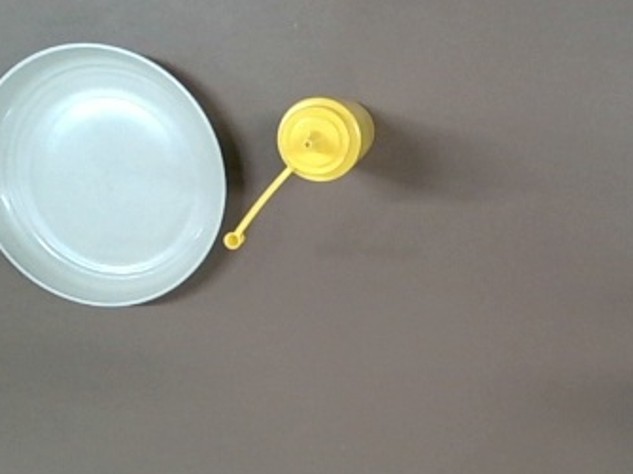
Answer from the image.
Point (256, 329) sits 60.3 centimeters from the camera.
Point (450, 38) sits 53.4 centimeters from the camera.
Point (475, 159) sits 54.5 centimeters from the camera.
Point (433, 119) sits 54.6 centimeters from the camera.
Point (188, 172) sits 58.2 centimeters from the camera.
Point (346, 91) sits 55.6 centimeters from the camera.
